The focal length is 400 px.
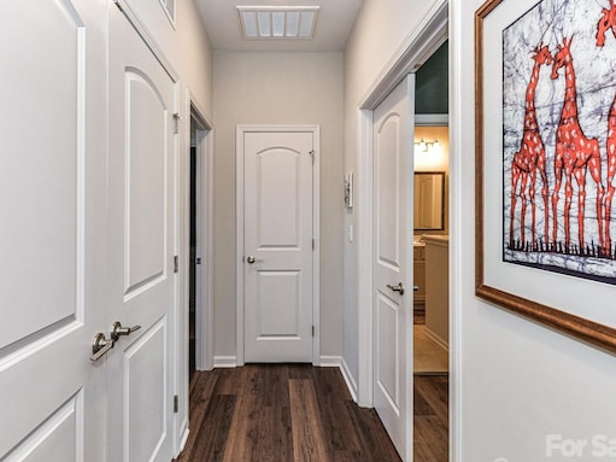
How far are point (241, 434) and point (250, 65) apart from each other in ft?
9.01

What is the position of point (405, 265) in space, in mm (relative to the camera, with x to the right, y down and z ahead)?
(487, 173, 2039)

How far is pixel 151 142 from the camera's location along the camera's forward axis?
165 cm

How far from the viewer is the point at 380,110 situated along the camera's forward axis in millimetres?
2489

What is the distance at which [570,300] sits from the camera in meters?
0.83

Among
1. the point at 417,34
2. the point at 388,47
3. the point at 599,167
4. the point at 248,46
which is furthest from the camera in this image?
the point at 248,46

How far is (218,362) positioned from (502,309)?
2763mm

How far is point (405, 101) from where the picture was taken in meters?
2.01

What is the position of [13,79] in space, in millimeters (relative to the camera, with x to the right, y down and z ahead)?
(-602, -310, 764)

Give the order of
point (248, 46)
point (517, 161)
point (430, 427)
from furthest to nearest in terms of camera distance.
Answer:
point (248, 46) > point (430, 427) > point (517, 161)

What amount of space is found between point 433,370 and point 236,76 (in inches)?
114

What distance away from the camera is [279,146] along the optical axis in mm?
3327

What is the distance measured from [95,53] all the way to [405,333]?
1780 mm

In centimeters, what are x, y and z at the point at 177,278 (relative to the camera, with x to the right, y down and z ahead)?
(-70, 25, 210)

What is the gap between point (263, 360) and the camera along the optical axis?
3405 mm

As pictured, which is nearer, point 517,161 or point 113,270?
point 517,161

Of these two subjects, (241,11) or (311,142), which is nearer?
(241,11)

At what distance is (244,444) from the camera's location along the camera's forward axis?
7.33ft

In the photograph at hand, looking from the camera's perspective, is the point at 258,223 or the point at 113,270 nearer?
the point at 113,270

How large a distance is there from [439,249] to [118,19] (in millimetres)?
3263

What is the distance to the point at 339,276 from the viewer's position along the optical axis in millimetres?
3403

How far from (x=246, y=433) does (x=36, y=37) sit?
7.28 feet

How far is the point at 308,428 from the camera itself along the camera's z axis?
94.8 inches
